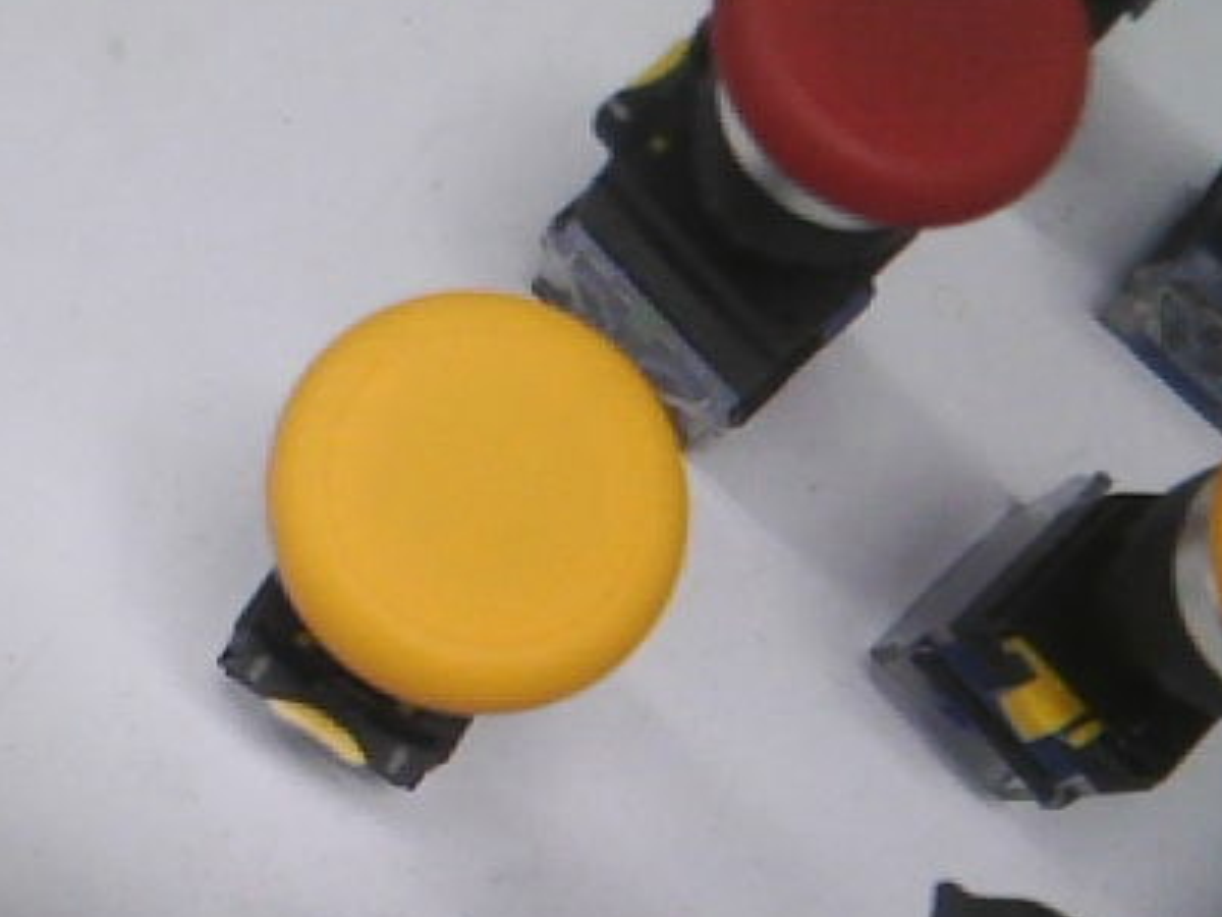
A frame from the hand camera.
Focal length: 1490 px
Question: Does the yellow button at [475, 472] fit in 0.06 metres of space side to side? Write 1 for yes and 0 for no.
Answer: 1

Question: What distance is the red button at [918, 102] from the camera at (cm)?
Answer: 14.5 centimetres

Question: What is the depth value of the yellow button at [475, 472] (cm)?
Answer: 13.1 centimetres

